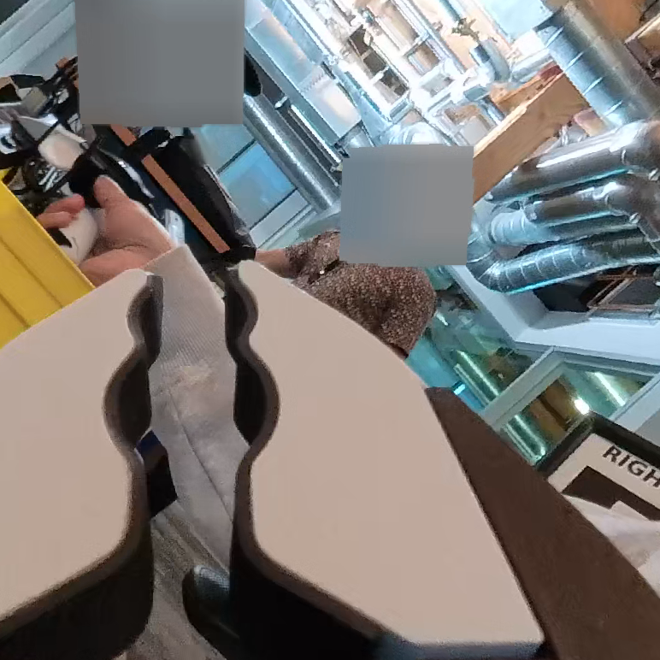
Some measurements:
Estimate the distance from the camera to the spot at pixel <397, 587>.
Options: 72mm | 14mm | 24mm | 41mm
72mm
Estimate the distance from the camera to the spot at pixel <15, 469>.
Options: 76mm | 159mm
76mm
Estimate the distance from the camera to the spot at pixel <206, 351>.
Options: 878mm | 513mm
513mm
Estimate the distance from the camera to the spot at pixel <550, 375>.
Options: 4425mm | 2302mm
4425mm
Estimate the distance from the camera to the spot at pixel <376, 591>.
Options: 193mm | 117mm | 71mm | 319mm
71mm
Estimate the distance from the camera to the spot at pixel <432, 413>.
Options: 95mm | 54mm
95mm
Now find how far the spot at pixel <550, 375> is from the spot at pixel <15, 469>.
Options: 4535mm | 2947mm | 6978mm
4535mm
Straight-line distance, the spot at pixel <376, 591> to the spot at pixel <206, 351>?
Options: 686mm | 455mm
455mm
